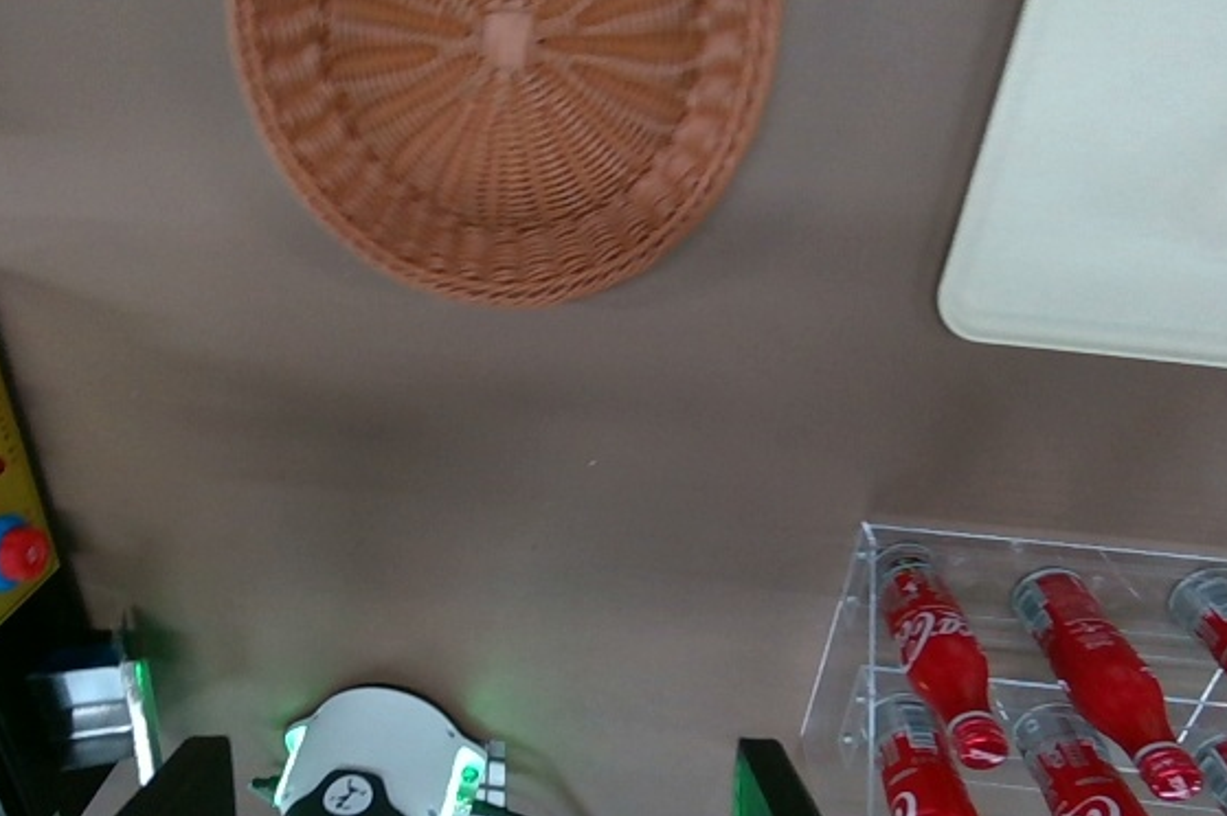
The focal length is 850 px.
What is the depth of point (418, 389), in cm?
61.9
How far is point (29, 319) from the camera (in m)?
0.623
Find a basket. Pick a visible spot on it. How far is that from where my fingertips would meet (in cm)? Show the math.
Where the fingertips would meet: pixel (491, 751), depth ~ 16.3 cm
Basket: pixel (505, 97), depth ~ 50.6 cm
Forward = object depth - fingertip depth = 50.6 - 16.3 = 34.3 cm
Right of the fingertips ~ -1.7 cm
Down from the fingertips ~ -28.0 cm
Straight-line distance = sqrt(forward**2 + right**2 + down**2) = sqrt(34.3**2 + (-1.7)**2 + (-28.0)**2) = 44.3 cm
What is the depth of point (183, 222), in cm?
57.6
